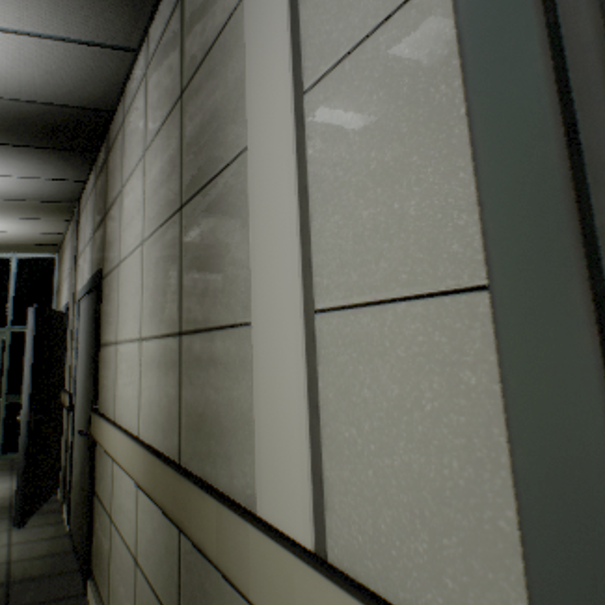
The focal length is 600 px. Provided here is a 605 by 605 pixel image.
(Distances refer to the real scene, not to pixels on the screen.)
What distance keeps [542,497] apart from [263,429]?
83cm

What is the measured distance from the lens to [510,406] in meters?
0.74

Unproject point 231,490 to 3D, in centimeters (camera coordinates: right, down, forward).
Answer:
(-20, 49, 175)

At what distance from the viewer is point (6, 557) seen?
5.27 m

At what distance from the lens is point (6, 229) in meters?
8.23

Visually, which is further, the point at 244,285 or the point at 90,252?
the point at 90,252

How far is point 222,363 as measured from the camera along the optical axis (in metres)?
1.83

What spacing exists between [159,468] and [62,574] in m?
3.11

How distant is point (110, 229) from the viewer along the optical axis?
4.24 m

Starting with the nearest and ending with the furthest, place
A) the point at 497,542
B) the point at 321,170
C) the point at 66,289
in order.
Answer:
the point at 497,542, the point at 321,170, the point at 66,289

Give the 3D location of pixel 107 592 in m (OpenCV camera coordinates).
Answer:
(-1.12, 1.59, 3.75)

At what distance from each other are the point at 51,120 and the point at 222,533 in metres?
3.71

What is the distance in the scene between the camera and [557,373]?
673 mm

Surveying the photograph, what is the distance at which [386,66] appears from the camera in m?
0.99

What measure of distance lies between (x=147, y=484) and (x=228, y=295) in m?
1.10

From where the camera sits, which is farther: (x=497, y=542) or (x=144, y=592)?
(x=144, y=592)

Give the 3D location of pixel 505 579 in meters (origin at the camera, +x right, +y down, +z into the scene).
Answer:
(0.24, 0.32, 0.81)

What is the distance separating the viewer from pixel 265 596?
138cm

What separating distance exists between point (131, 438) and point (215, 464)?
44.9 inches

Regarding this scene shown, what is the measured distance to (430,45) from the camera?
34.4 inches

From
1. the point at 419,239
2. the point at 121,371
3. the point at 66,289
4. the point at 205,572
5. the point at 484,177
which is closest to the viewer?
the point at 484,177

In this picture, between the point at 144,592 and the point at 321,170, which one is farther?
the point at 144,592

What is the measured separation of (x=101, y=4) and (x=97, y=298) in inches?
93.8
